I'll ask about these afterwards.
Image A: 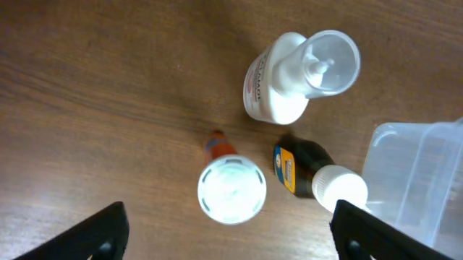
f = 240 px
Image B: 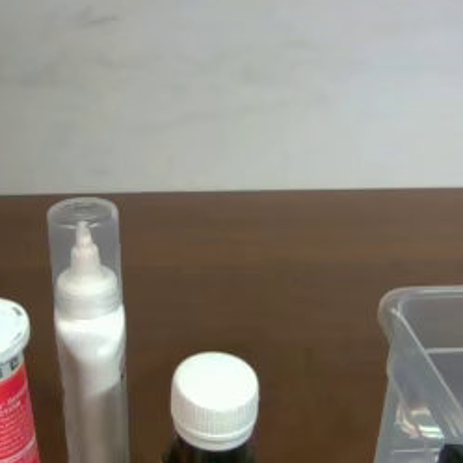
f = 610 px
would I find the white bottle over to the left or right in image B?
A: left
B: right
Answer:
A
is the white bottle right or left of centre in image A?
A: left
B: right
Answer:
B
